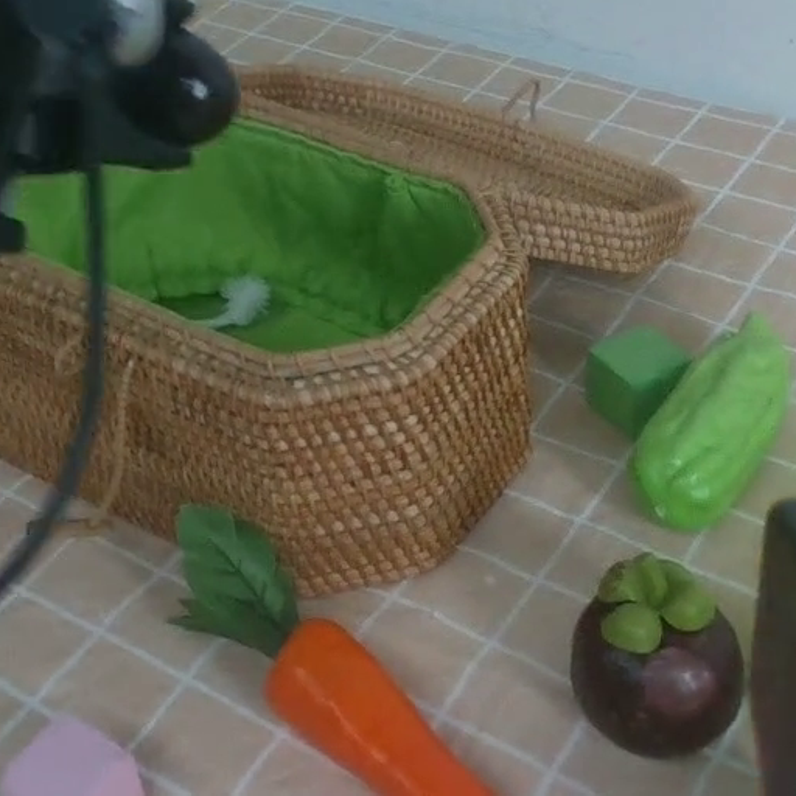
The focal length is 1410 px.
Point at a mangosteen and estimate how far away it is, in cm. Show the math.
Location: (656, 650)
Edge pixels: (592, 600), (723, 731)
Size in pixels = sqrt((723 - 592)^2 + (731 - 600)^2) = 185 px
Real size ≈ 6.4 cm
Distance from the camera = focal length * real size / size in pixels = 1410 * 6.4 / 185 = 48.8 cm
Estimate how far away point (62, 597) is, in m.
0.62
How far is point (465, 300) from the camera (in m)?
0.56
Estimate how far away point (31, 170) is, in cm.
42.3
